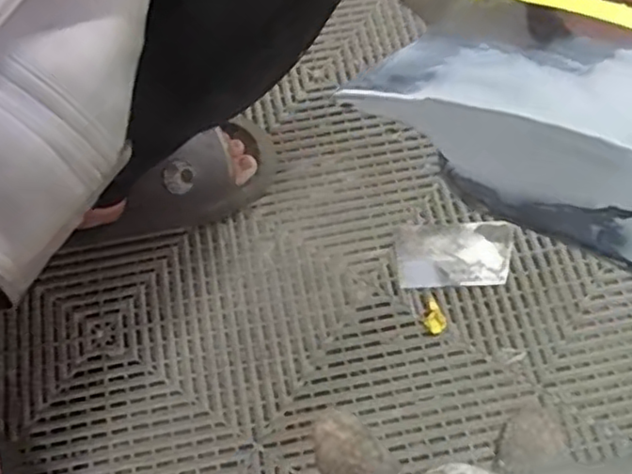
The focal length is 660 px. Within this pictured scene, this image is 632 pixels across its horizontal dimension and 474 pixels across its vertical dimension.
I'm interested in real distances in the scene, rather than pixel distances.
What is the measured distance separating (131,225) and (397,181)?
295mm

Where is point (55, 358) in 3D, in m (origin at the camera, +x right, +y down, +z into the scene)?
(-0.262, 0.123, 0.664)

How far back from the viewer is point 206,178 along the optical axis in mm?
694

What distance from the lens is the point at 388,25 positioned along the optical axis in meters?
0.80

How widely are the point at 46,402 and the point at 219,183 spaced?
278 millimetres

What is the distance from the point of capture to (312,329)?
26.59 inches

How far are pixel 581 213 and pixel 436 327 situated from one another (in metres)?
0.51

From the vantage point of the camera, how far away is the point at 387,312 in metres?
0.68

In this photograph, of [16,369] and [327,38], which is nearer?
[16,369]

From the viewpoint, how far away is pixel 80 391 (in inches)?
25.68

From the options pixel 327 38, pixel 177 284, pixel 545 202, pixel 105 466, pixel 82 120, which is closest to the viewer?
pixel 545 202

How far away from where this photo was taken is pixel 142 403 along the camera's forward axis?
0.65 meters

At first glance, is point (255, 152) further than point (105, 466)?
Yes

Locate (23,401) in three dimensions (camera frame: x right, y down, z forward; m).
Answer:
(-0.289, 0.162, 0.650)

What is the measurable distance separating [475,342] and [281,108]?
34.4 cm

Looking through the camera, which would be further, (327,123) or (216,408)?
(327,123)

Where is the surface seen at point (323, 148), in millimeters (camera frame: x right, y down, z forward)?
(8, -101, 751)

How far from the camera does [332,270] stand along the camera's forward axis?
69.8 cm

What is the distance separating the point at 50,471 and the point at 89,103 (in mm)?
474

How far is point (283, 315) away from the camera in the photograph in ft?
2.24

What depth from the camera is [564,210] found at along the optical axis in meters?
0.17

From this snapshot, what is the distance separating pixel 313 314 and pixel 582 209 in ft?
1.71

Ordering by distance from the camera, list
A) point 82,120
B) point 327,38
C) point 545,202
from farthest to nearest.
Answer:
point 327,38 > point 82,120 > point 545,202
